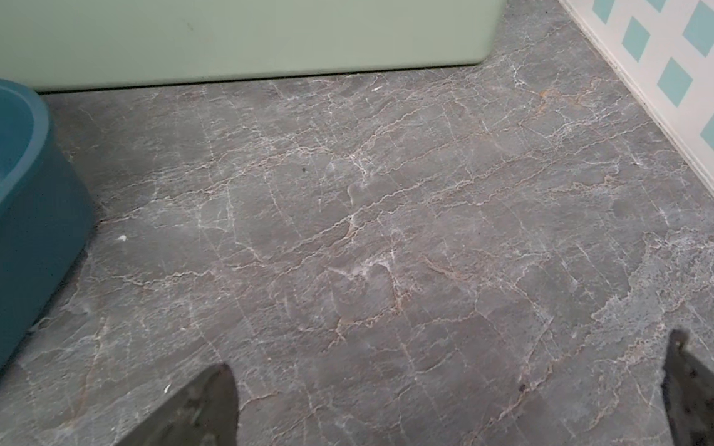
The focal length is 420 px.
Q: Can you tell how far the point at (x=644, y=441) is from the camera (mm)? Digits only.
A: 176
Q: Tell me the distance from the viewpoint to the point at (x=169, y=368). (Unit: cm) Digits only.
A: 22.1
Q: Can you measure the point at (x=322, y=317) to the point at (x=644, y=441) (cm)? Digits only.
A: 15.7
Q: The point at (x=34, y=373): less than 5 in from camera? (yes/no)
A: No
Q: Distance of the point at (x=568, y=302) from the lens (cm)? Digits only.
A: 21.1
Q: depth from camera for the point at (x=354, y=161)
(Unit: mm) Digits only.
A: 274
